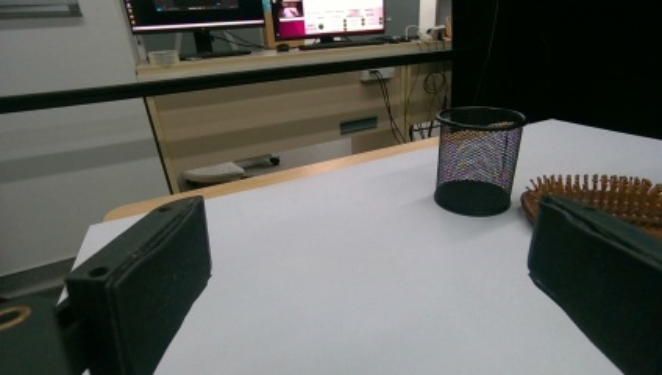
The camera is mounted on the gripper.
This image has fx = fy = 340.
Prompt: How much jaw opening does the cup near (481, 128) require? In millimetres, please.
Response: 75

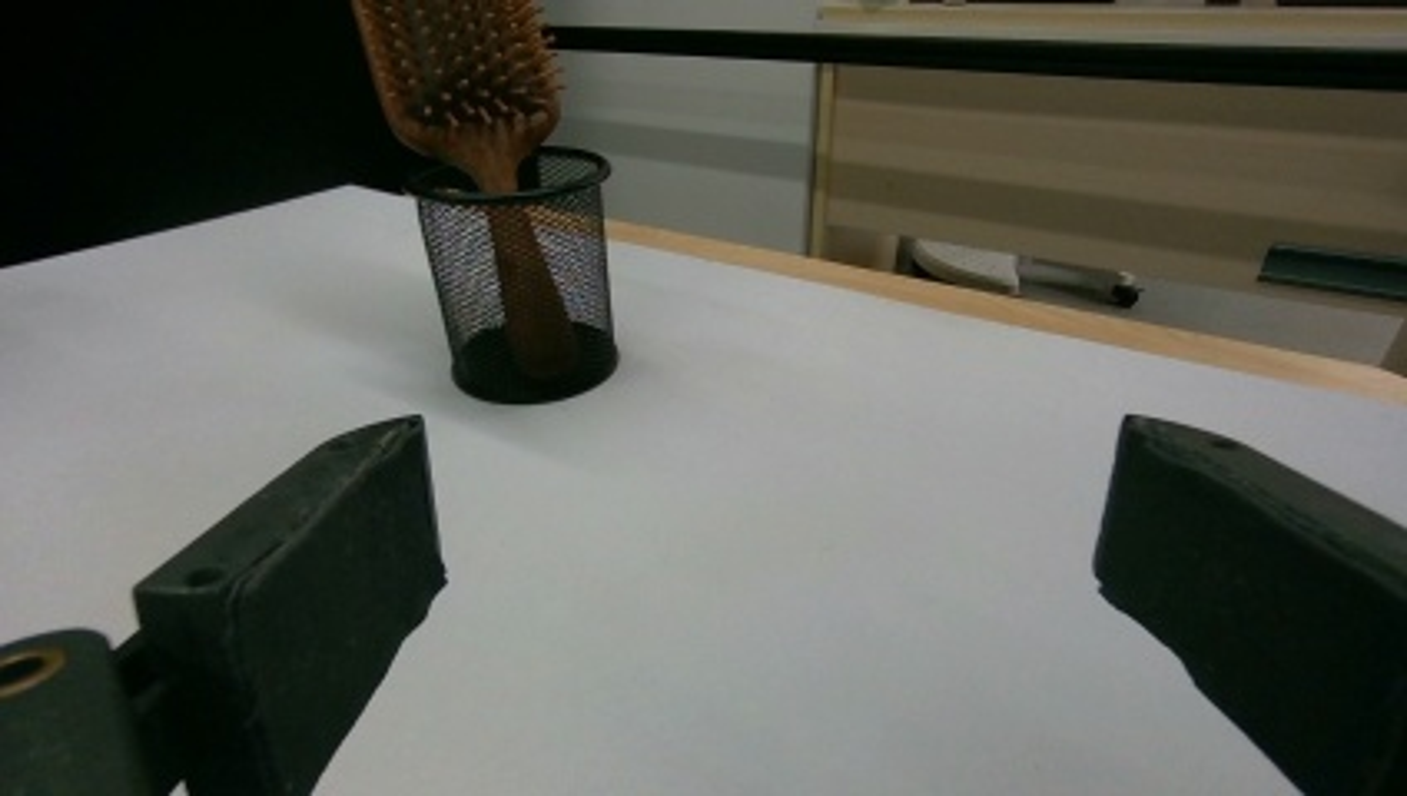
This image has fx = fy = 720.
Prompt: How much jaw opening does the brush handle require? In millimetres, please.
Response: 23

